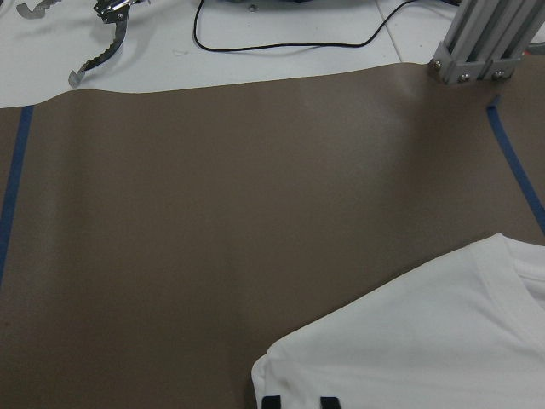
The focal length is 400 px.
Camera distance of the point at (x=205, y=184) (centimetres)? Format: JSON
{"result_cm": 30.8}
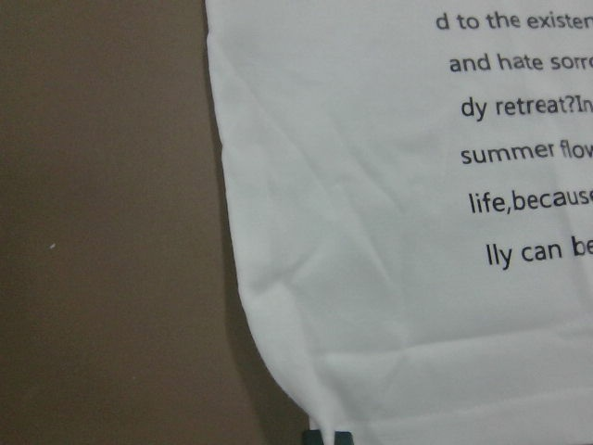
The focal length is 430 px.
Camera distance of the point at (x=413, y=208) (centimetres)? Format: JSON
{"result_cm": 20.6}
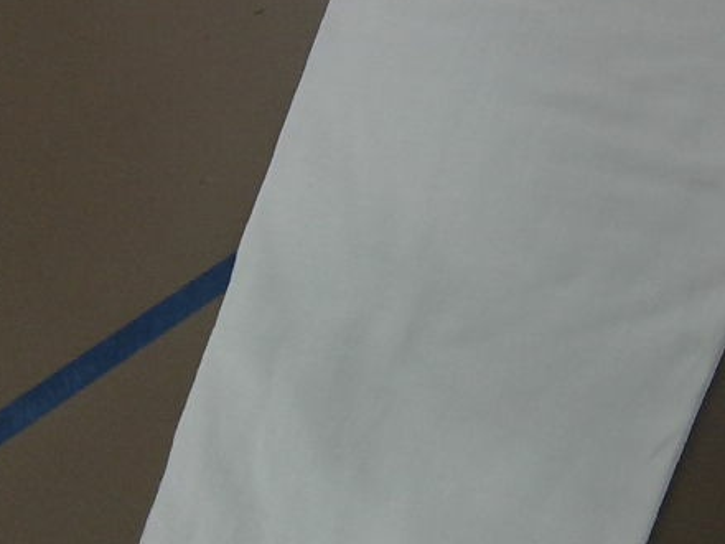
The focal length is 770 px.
Camera distance of the point at (x=686, y=520) (centimetres)? Format: JSON
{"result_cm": 20.5}
